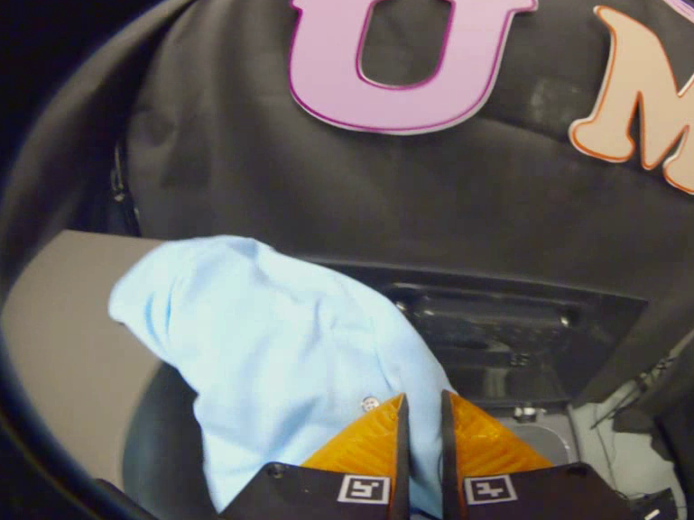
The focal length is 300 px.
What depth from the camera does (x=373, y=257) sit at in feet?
1.55

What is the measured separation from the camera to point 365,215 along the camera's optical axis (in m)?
0.43

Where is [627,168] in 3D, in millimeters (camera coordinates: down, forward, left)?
(-160, 245, -357)

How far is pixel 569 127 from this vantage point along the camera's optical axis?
9.77 inches

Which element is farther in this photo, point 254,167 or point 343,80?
point 254,167

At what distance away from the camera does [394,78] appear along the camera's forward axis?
0.30 metres

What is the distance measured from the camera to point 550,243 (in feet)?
1.18

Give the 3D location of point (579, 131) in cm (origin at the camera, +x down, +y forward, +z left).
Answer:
(-18.3, 23.0, -24.7)

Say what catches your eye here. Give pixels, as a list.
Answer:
- shirt (274, 342)

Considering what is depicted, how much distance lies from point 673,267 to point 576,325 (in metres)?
0.42

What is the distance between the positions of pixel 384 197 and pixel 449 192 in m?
0.09

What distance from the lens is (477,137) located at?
308 mm

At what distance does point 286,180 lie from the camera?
442mm

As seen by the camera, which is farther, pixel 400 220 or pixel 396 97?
pixel 400 220

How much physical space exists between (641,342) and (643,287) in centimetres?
24.4

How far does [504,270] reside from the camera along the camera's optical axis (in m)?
0.41

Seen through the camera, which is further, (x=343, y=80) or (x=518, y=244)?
(x=518, y=244)

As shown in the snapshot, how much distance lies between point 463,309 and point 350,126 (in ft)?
0.99
